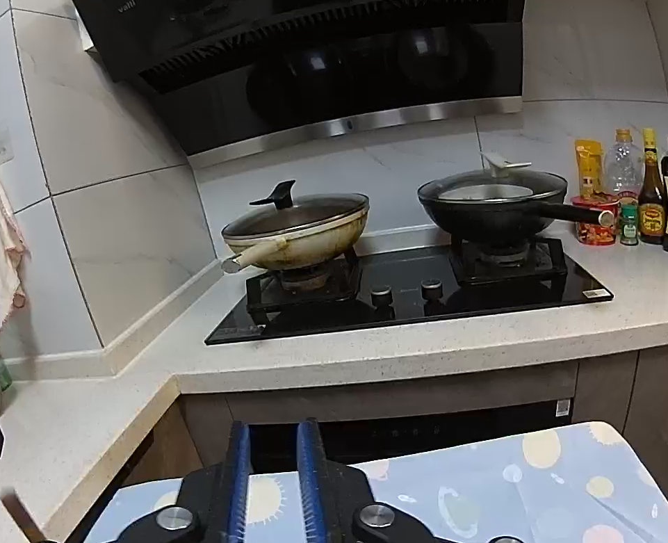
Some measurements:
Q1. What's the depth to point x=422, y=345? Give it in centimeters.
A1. Maybe 63.9 centimeters.

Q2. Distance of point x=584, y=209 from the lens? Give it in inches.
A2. I'd say 21.7 inches.

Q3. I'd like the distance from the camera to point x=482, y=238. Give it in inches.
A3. I'd estimate 32.2 inches.

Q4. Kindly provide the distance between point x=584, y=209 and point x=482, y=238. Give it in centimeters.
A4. 27.9 centimeters

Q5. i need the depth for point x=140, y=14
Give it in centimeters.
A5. Its depth is about 70.9 centimeters.

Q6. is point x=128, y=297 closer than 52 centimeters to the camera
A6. No

